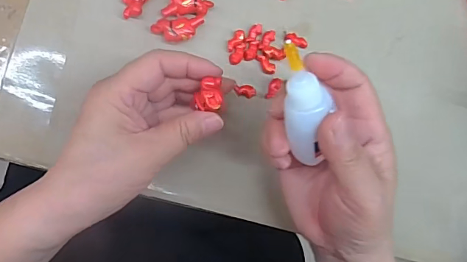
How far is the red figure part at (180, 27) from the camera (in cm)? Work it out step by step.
Edges: (150, 28), (204, 22)
Actual size ≈ 4.0 cm
Size in pixels = sqrt((204 - 150)^2 + (28 - 22)^2) = 54 px
Focal length ≈ 420 px
Distance = focal length * actual size / size in pixels = 420 * 4.0 / 54 = 31.1 cm
